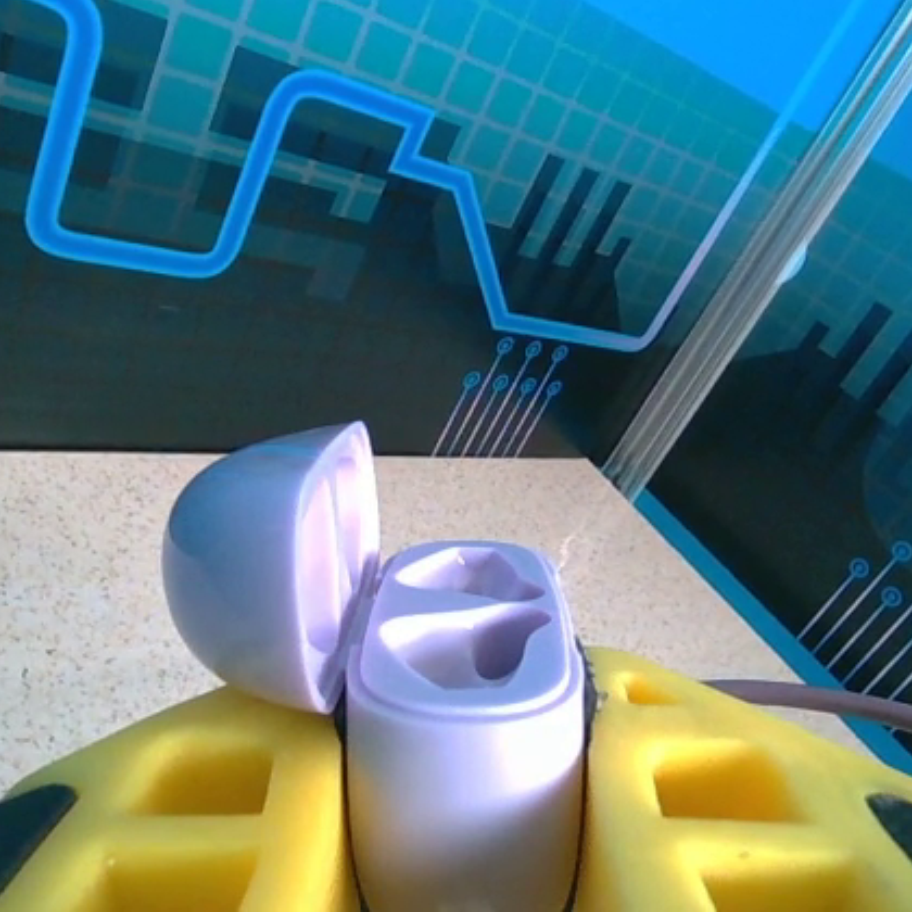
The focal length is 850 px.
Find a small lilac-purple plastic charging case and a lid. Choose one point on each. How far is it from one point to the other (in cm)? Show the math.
Small lilac-purple plastic charging case: pixel (444, 641), depth ≈ 7.6 cm
Lid: pixel (270, 552), depth ≈ 6.6 cm
Offset across the image ≈ 1.7 cm
Depth offset = 7.6 - 6.6 = 1.0 cm
Distance = sqrt(offset across the image^2 + depth offset^2) = sqrt(1.7^2 + 1.0^2) = 2.0 cm
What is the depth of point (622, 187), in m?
0.722
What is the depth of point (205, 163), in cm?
51.5
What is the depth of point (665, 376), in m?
0.927
